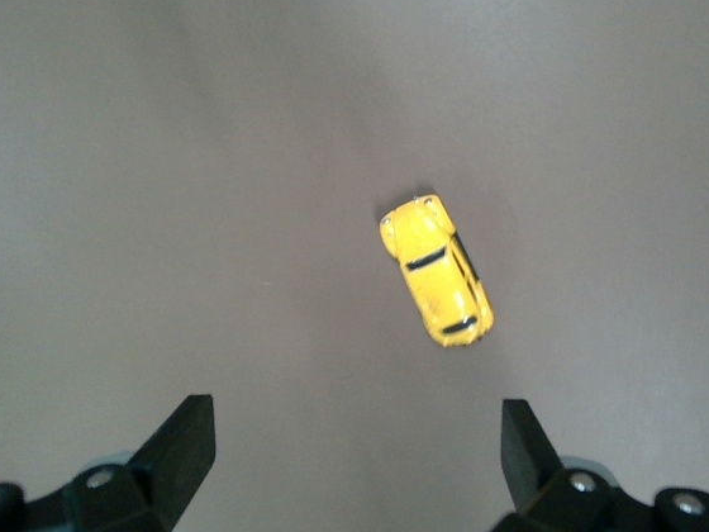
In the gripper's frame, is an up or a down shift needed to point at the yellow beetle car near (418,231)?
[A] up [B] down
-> A
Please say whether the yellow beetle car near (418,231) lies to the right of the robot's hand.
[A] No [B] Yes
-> B
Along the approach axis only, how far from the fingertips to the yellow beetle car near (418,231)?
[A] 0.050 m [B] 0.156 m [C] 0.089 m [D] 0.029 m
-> B
